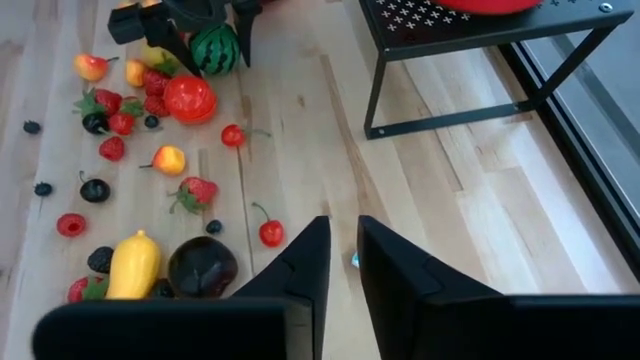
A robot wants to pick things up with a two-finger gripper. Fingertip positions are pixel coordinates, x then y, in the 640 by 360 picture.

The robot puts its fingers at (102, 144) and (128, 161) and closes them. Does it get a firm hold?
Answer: Yes

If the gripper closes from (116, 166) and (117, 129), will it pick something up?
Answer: No

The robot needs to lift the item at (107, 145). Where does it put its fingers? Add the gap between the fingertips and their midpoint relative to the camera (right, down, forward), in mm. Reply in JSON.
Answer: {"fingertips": [[97, 149], [133, 151]], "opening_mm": 41, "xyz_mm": [-224, -32, 360]}

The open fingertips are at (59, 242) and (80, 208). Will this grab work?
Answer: Yes

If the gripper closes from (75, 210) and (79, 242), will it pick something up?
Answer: Yes

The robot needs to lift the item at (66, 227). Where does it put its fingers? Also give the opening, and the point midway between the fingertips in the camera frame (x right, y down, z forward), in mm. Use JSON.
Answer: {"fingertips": [[56, 208], [96, 246]], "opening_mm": 65, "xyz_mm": [-242, 47, 322]}

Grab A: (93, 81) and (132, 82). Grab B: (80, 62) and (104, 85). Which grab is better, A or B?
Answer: B

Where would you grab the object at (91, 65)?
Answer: [[70, 69], [112, 82]]

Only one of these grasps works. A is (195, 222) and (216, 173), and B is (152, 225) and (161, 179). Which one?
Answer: A

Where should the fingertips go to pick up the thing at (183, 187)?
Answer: [[196, 170], [196, 226]]

